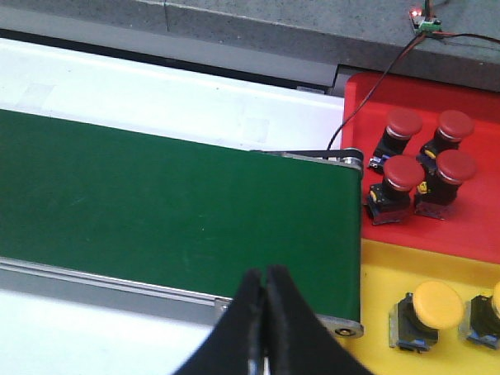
Which way should the wrist camera pan, left or right, to push the red tray at x=487, y=229 out of the image soonest?

left

If the photo were flipped horizontally, which side would the yellow tray at x=457, y=367 be on, left or right?

left

Splitting the image down the middle, would the left piece hold less or more of the red button at x=404, y=173 than the right piece?

less

